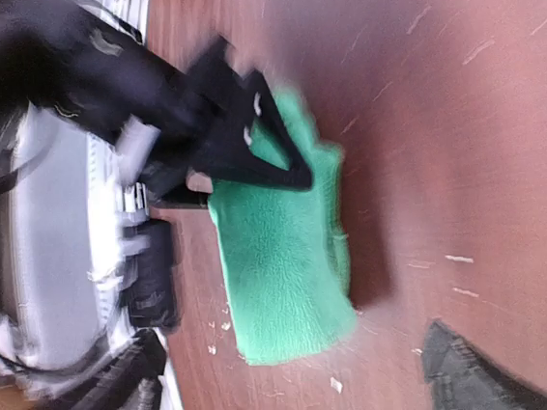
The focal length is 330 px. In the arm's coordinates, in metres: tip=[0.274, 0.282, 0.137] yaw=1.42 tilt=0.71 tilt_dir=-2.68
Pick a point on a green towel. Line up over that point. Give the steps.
Green towel: at (281, 238)
Spot straight below the gripper: (378, 285)
Error right in the image ~ -0.040 m
Error up in the image ~ 0.033 m
Image right, in the arm's axes = (cos(yaw), sin(yaw)) = (cos(1.42), sin(1.42)) = (0.150, 0.989)
Image up, in the arm's axes = (-sin(yaw), cos(yaw)) = (-0.989, 0.150)
Move = error right * image right + error up * image up = -0.040 * (0.150, 0.989) + 0.033 * (-0.989, 0.150) = (-0.039, -0.035) m
Target = tip + move = (0.274, 0.282) + (-0.039, -0.035) = (0.235, 0.247) m
Distance to move = sqrt((-0.039)**2 + (-0.035)**2) = 0.052 m
Lined up before the move (within 0.02 m)? 0.052 >= 0.02, so no
